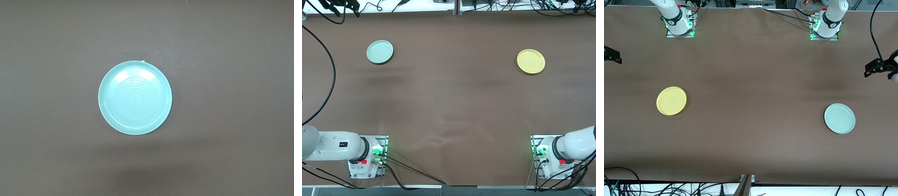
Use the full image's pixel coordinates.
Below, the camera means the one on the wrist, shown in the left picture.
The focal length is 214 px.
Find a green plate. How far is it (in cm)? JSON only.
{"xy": [134, 97], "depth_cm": 54.1}
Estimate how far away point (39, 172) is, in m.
0.57
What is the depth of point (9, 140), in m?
0.56
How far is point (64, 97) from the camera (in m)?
0.54
